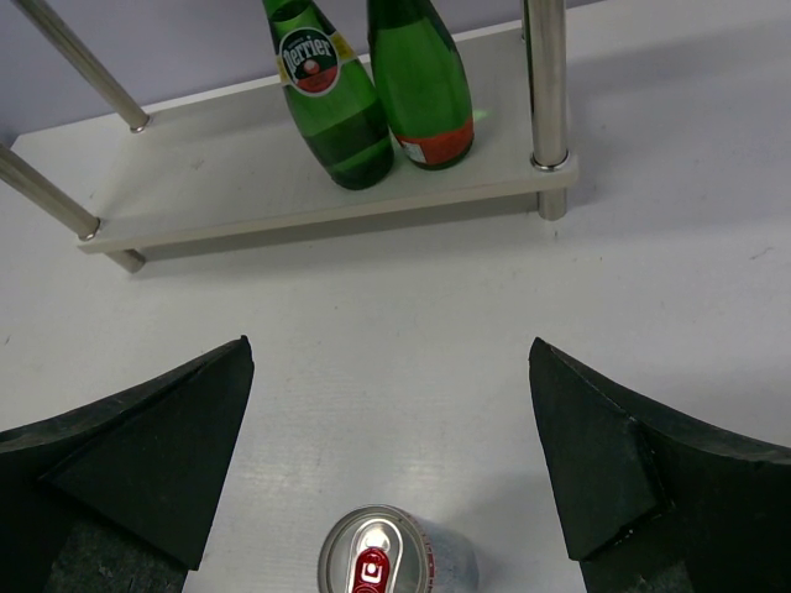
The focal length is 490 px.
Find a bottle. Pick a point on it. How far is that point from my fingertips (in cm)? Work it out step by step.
Where the fingertips would meet: at (388, 354), depth ≈ 14.9 cm
Bottle: at (336, 110), depth ≈ 34.9 cm
Ahead = object depth - fingertip depth = 34.9 - 14.9 = 20.0 cm
Right of the fingertips ≈ -4.4 cm
Down from the fingertips ≈ -15.0 cm
Distance = sqrt(ahead^2 + right^2 + down^2) = sqrt(20.0^2 + (-4.4)^2 + (-15.0)^2) = 25.4 cm
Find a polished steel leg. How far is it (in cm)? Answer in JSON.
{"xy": [78, 58], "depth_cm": 50.1}
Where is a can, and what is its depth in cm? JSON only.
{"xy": [380, 549], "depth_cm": 21.0}
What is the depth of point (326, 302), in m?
0.451
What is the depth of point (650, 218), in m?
0.401
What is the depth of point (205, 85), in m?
0.696
